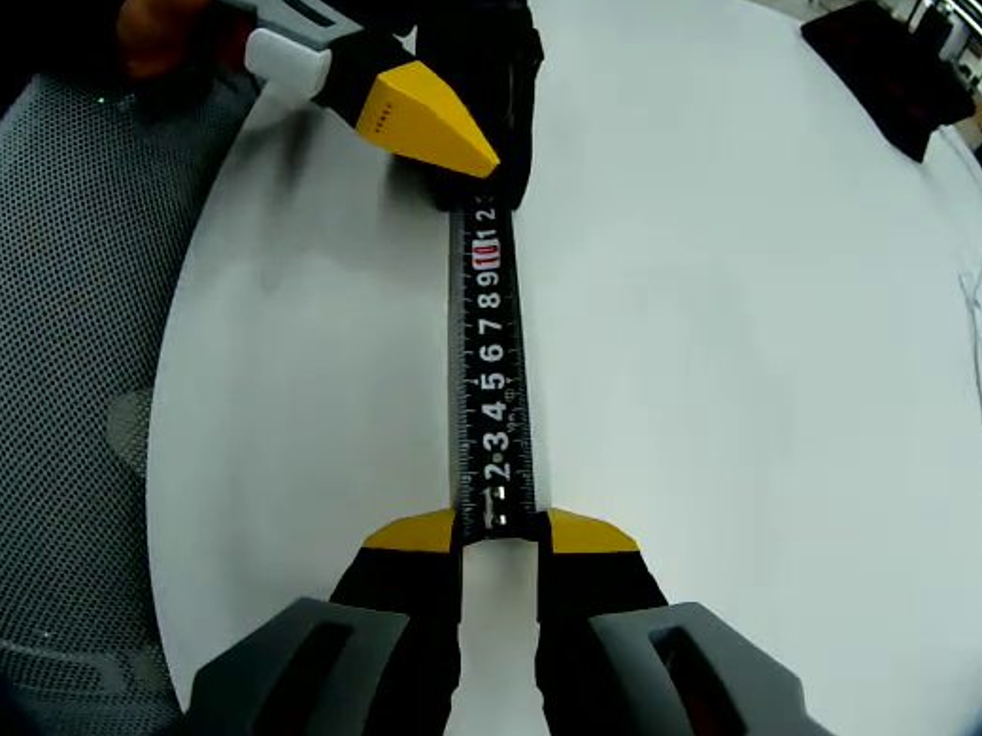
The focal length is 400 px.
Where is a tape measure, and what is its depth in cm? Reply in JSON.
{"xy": [493, 463], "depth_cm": 11.1}
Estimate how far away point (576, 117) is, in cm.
19.6
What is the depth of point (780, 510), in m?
0.12
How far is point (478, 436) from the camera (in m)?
0.11
